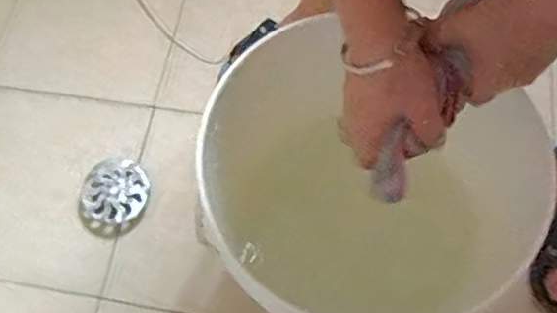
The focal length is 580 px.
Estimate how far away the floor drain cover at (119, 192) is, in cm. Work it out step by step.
Opposite edges: (79, 193), (150, 193)
Actual span ≈ 10.1 cm
Span in pixels = 150 - 79 = 71 px
Depth = focal length × actual span / span in pixels = 580 × 10.1 / 71 = 82.5 cm
